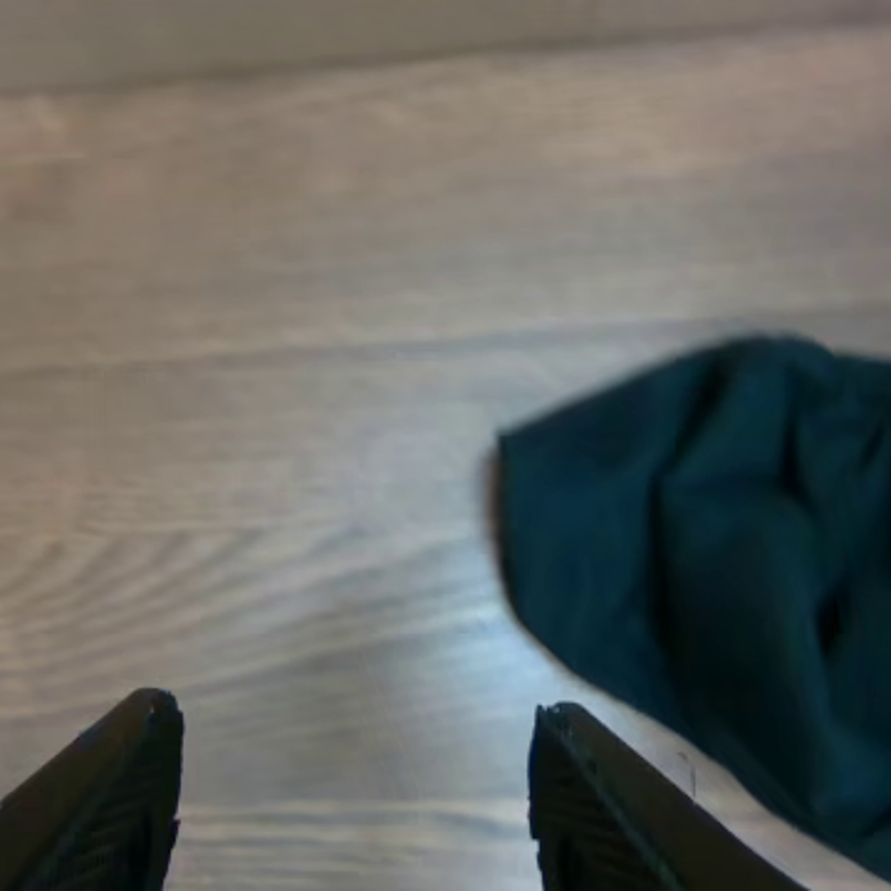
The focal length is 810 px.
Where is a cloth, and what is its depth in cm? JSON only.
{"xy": [840, 580], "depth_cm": 34.6}
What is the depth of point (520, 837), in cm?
33.6
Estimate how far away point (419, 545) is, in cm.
37.0
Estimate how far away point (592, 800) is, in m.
0.072
